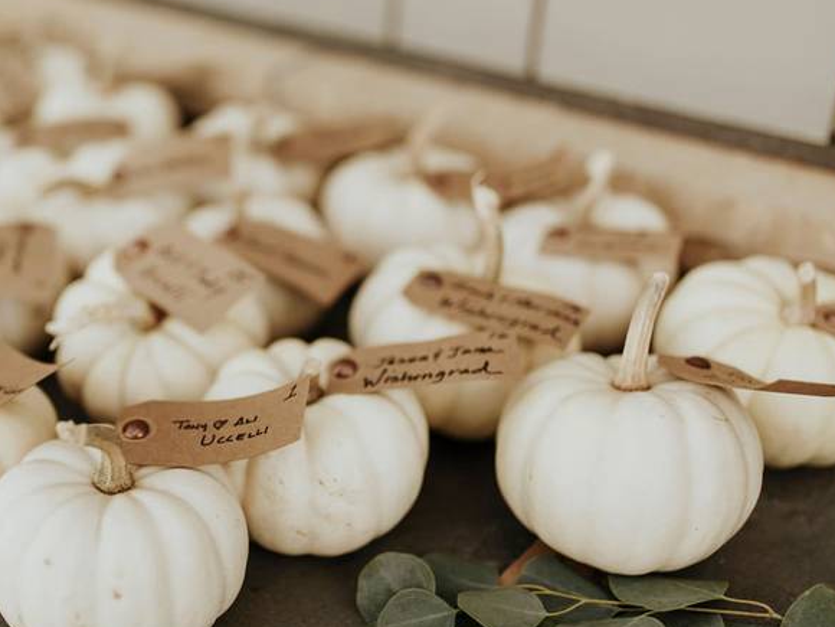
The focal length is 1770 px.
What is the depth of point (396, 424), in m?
0.556
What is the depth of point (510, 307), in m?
0.591
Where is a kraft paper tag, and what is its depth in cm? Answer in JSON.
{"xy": [745, 379], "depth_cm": 53.1}
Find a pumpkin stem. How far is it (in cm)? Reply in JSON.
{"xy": [641, 336], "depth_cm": 53.5}
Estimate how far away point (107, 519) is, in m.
0.503
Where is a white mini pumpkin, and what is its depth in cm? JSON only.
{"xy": [626, 457], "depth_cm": 52.5}
